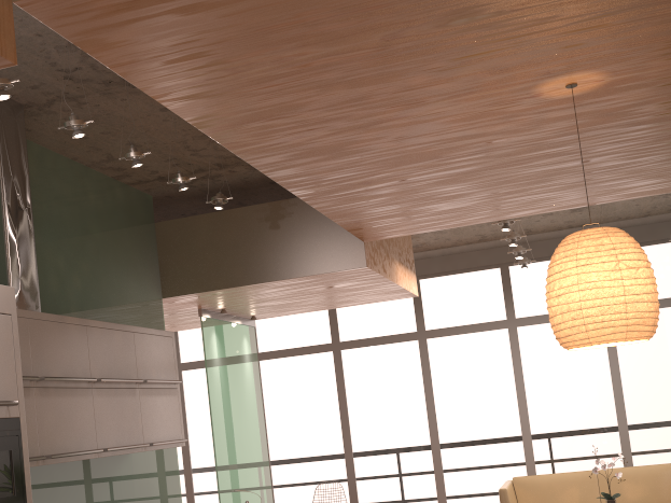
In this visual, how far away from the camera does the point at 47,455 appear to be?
446 cm

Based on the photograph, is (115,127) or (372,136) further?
(115,127)

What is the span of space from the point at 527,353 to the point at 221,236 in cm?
486

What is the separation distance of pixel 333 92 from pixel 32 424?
215 cm

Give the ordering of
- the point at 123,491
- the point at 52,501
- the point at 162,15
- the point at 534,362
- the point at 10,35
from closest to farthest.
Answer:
1. the point at 10,35
2. the point at 162,15
3. the point at 52,501
4. the point at 123,491
5. the point at 534,362

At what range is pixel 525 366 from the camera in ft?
34.7

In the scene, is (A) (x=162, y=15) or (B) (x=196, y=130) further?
(B) (x=196, y=130)

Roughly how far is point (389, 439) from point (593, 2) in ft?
27.2

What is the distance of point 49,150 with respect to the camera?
575 centimetres

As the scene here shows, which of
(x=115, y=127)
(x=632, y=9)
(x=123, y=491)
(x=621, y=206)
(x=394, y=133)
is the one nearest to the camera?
(x=632, y=9)

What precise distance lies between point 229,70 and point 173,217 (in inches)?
187

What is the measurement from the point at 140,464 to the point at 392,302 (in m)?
5.30

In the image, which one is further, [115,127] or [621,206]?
[621,206]

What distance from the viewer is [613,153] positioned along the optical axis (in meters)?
5.01

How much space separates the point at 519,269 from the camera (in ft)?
35.3

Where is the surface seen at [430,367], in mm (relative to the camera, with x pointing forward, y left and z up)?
(10834, -1082, -1332)

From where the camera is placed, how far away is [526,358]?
1058 centimetres

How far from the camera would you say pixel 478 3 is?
2974 millimetres

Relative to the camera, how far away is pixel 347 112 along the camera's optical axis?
383 cm

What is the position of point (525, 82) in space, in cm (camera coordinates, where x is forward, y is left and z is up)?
(374, -72, 64)

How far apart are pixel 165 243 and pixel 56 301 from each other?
1.60m

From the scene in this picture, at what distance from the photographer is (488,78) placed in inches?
143

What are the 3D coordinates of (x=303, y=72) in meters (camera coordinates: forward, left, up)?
(3.35, 0.11, 0.61)
